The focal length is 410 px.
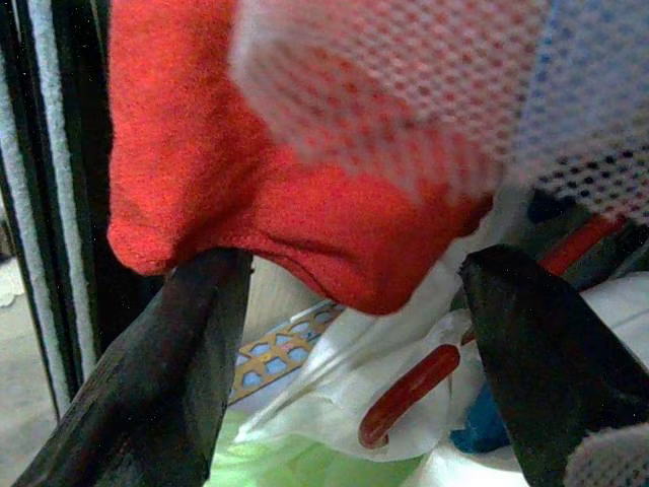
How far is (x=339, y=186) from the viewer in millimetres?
76

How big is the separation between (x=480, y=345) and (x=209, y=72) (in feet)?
0.260

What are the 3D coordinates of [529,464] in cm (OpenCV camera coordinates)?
(3.7, 4.1, 7.4)

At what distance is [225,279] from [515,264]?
0.189 feet

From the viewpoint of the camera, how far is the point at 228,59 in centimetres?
7.2

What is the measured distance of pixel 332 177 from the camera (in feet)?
0.253

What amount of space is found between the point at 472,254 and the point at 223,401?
0.063 metres

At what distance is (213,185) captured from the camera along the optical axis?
7.6 centimetres

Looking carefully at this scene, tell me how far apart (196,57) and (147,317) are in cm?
4.4

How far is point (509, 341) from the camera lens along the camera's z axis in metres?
0.079

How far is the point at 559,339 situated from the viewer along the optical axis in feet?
0.215

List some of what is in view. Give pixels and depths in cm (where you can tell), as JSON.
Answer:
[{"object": "white mesh fabric", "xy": [407, 81]}, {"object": "orange-red garment", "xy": [285, 203], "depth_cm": 8.0}]

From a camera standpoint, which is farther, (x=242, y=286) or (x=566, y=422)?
(x=242, y=286)

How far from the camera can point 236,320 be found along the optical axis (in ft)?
0.279

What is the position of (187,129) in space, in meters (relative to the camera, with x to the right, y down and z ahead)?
(-0.024, -0.019, 0.071)

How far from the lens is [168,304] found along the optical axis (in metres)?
0.067
